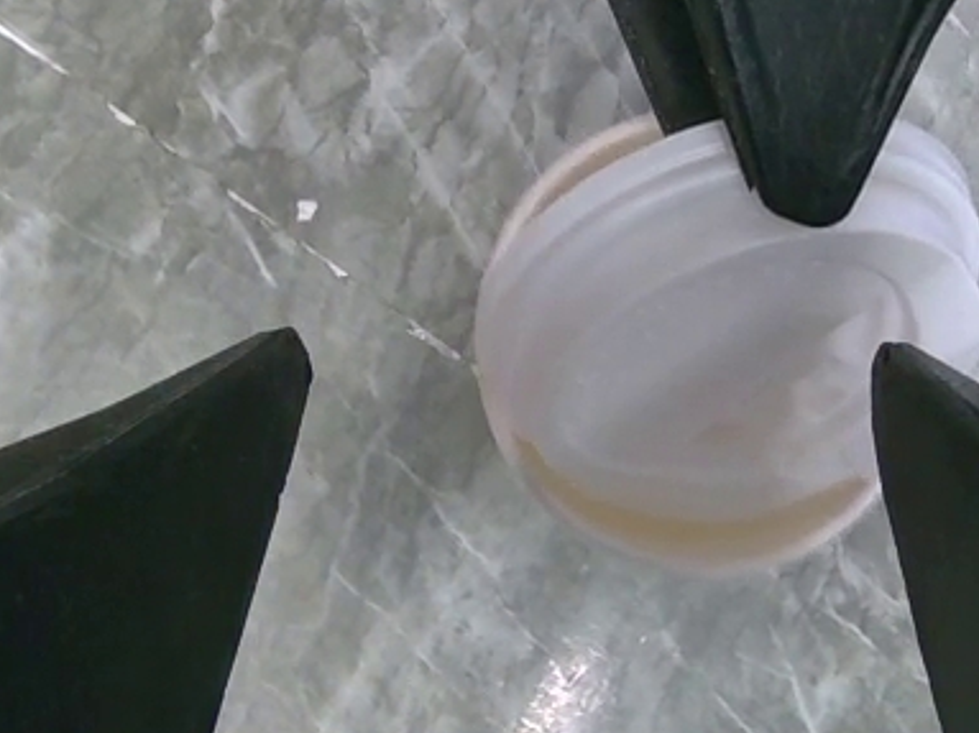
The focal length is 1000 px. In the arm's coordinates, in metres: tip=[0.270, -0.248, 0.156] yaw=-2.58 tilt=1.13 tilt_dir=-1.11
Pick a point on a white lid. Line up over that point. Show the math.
White lid: pixel (673, 340)
Spot straight below the gripper: (583, 362)
Gap right in the image ≈ 0.014 m
Gap up in the image ≈ 0.003 m
Image right, in the arm's axes = (cos(yaw), sin(yaw)) = (cos(-2.58), sin(-2.58)) = (-0.846, -0.533)
Image up, in the arm's axes = (-sin(yaw), cos(yaw)) = (0.533, -0.846)
Move = gap right * image right + gap up * image up = 0.014 * (-0.846, -0.533) + 0.003 * (0.533, -0.846) = (-0.010, -0.010) m
New position = tip + move = (0.270, -0.248) + (-0.010, -0.010) = (0.260, -0.258) m
Distance to move = sqrt((-0.010)^2 + (-0.010)^2) = 0.014 m
Lined up already (within 0.02 m)? 0.014 < 0.02, so yes
